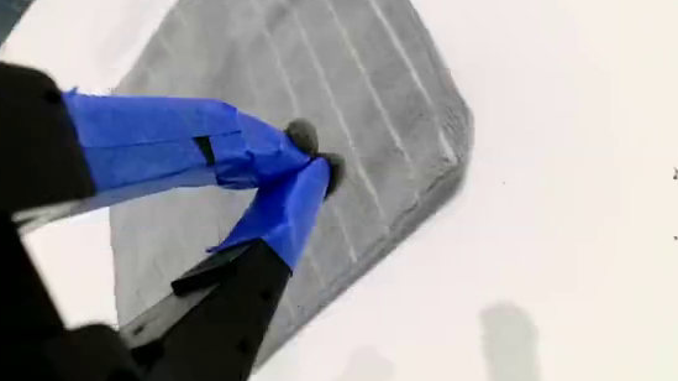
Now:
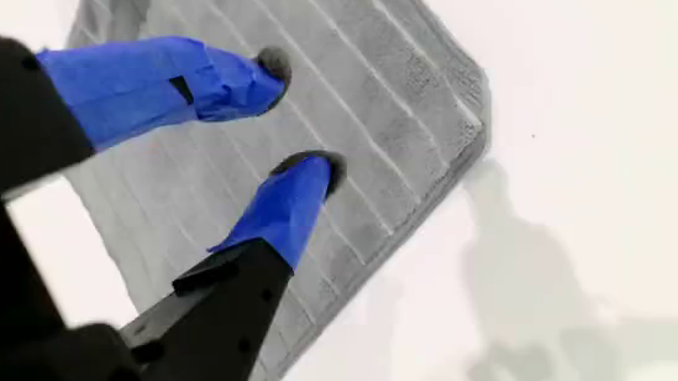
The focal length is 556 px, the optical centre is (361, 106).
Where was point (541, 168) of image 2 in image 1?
[503, 213]
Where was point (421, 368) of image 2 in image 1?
out of view
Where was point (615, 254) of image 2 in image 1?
[557, 312]
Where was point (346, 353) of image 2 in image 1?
[283, 374]
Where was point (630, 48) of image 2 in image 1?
[606, 109]
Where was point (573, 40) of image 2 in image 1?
[556, 94]
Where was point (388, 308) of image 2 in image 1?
[332, 334]
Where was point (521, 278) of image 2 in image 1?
[463, 324]
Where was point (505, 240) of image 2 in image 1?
[456, 281]
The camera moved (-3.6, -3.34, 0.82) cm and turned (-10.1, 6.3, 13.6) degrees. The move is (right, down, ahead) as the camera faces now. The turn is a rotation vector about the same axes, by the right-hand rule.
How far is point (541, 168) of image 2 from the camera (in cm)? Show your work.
In image 1: (503, 213)
Lens distortion: small
With the camera's turn undone = (503, 213) rotated by (10.1, -6.3, -13.6) degrees = (447, 85)
Shift in x = 447 − 541 = -94 px
Pixels from centre = 447 − 361 = 86 px
Depth = (focal length × move right − pixels from centre × move ahead) ÷ shift = (556 × (-3.6) − 86 × 0.82) ÷ (-94) = (-2001.6 − 70.52) ÷ (-94) = -2072.12 ÷ (-94) = 22.0 cm
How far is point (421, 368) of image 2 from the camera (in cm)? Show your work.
In image 1: out of view, so can't triangulate
Estimated depth ≈ 25.8 cm
